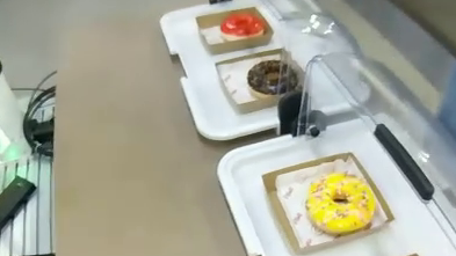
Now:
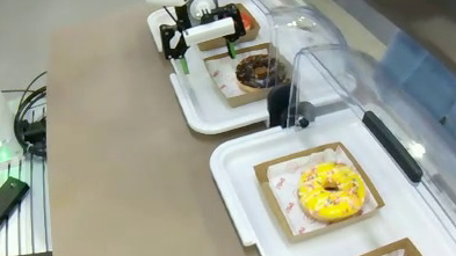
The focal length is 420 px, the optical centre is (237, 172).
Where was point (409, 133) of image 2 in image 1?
[421, 147]
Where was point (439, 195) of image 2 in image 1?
[449, 212]
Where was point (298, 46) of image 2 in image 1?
[311, 54]
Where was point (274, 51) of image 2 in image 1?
[286, 57]
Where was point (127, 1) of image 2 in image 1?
[141, 1]
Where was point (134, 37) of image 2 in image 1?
[146, 38]
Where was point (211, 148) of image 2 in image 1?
[220, 155]
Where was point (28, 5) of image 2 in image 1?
[43, 2]
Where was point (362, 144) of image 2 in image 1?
[373, 156]
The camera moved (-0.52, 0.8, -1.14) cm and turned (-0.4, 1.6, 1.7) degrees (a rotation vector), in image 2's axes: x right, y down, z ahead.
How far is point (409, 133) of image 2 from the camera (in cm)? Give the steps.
Match in image 1: (421, 147)
Lens distortion: too large to triangulate
Depth ≈ 38.9 cm
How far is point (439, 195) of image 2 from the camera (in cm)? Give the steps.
Match in image 1: (449, 212)
Lens distortion: too large to triangulate
Depth ≈ 33.6 cm
